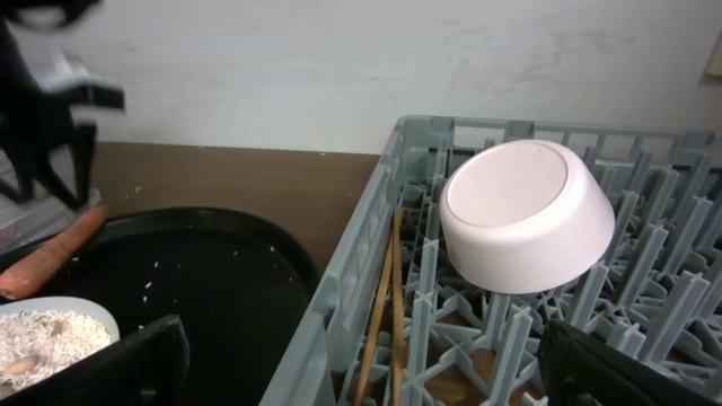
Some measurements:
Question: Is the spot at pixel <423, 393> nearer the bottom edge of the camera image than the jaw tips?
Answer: yes

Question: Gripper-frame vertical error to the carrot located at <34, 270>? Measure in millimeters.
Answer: 129 mm down

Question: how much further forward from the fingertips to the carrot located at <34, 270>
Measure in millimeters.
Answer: 209 mm

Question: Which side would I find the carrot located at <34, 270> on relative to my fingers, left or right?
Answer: left

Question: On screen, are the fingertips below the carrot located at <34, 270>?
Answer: yes

